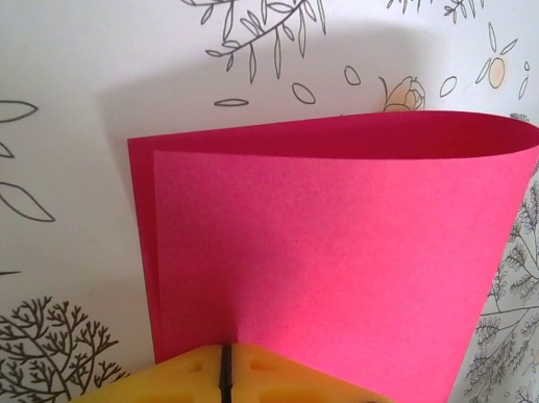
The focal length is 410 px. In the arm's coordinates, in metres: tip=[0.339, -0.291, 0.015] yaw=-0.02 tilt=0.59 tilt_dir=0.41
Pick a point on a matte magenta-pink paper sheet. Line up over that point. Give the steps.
Matte magenta-pink paper sheet: at (328, 266)
Spot straight below the gripper: (222, 360)
Error right in the picture ≈ 0.021 m
Error up in the picture ≈ 0.022 m
Picture right, in the arm's axes = (cos(yaw), sin(yaw)) = (cos(-0.02), sin(-0.02)) = (1.000, -0.020)
Picture up, in the arm's axes = (-sin(yaw), cos(yaw)) = (0.020, 1.000)
Move = error right × picture right + error up × picture up = 0.021 × (1.000, -0.020) + 0.022 × (0.020, 1.000) = (0.021, 0.022) m
New position = tip + move = (0.339, -0.291) + (0.021, 0.022) = (0.360, -0.269) m
Length of the move = √(0.021² + 0.022²) = 0.030 m
Lined up before the move (within 0.02 m)? 0.030 ≥ 0.02, so no
